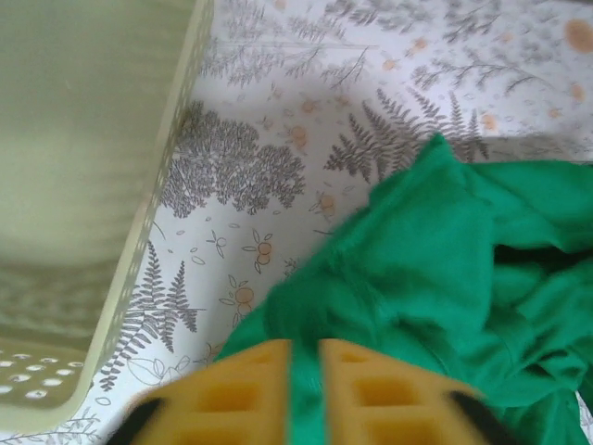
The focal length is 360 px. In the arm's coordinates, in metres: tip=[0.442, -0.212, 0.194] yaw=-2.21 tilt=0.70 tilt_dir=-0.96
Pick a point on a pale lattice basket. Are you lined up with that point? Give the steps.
Pale lattice basket: pixel (60, 324)
Where the gripper would land if lowered straight down: (244, 320)
Error right in the image ~ -0.119 m
Error up in the image ~ 0.000 m
Image right, in the arm's axes = (cos(yaw), sin(yaw)) = (cos(-2.21), sin(-2.21)) = (-0.597, -0.803)
Image up, in the arm's axes = (-sin(yaw), cos(yaw)) = (0.803, -0.597)
Move = error right * image right + error up * image up = -0.119 * (-0.597, -0.803) + 0.000 * (0.803, -0.597) = (0.071, 0.096) m
Goal = tip + move = (0.442, -0.212) + (0.071, 0.096) = (0.513, -0.116) m
Length of the move = sqrt(0.071**2 + 0.096**2) = 0.119 m
Lined up (within 0.02 m)? 0.119 >= 0.02, so no
